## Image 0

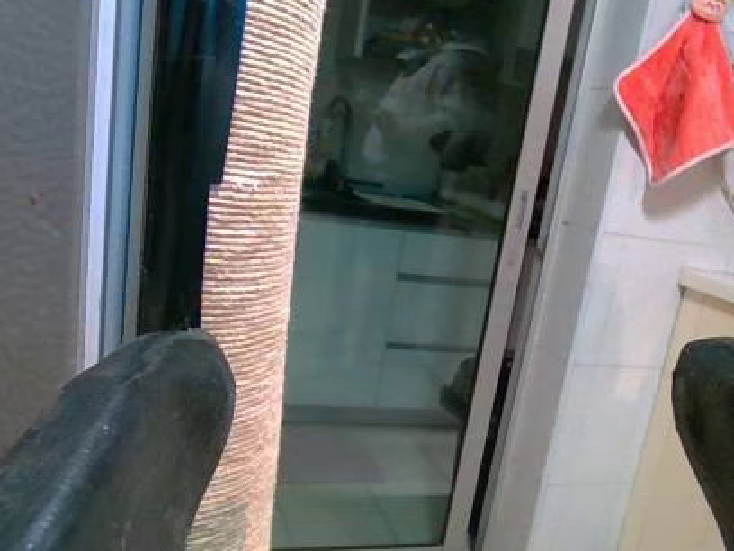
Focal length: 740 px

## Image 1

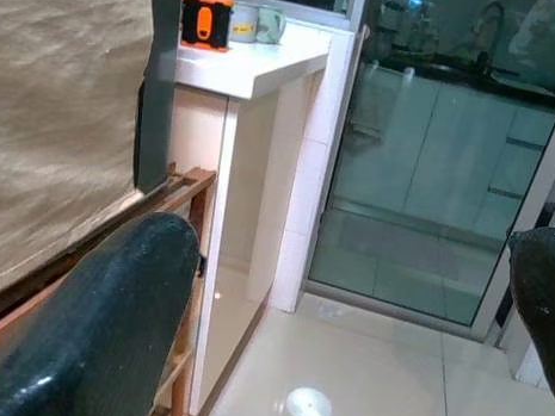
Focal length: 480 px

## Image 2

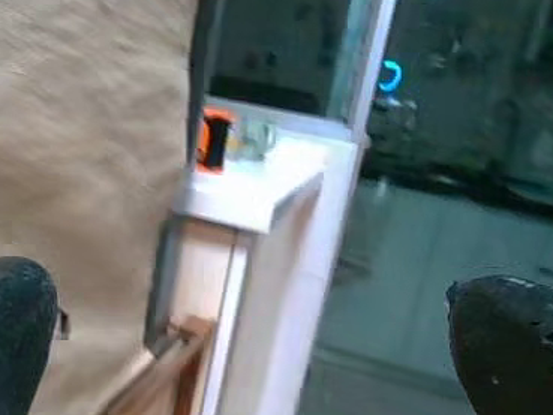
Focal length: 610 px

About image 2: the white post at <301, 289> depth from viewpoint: 44.4 inches
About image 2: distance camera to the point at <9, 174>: 10.8 inches
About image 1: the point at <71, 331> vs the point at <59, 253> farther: the point at <59, 253>
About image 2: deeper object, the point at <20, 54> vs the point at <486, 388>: the point at <20, 54>
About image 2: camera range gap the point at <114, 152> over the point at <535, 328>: 11.5 inches
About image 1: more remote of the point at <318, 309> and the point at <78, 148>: the point at <318, 309>
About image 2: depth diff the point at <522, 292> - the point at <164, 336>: -20.6 inches
